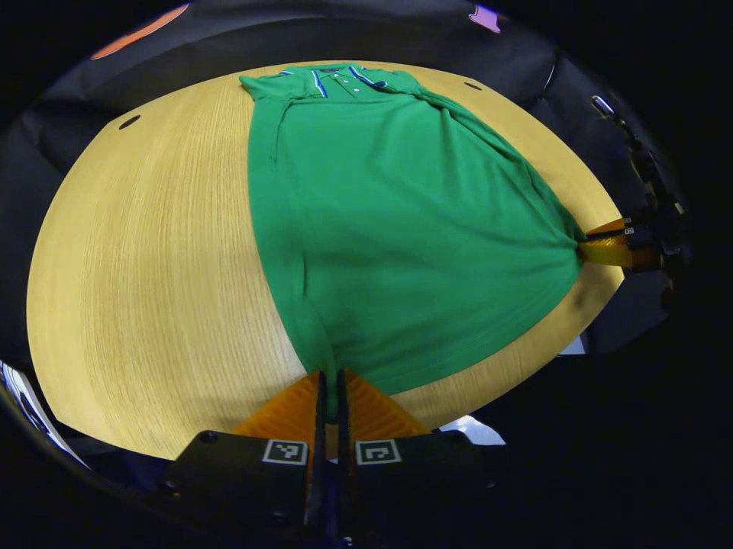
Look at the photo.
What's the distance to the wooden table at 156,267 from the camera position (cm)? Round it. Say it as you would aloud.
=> fourteen centimetres
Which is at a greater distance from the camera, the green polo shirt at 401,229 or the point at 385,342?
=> the green polo shirt at 401,229
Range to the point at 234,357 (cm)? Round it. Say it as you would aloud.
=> thirteen centimetres
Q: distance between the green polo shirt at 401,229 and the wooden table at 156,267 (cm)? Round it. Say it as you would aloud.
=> nineteen centimetres
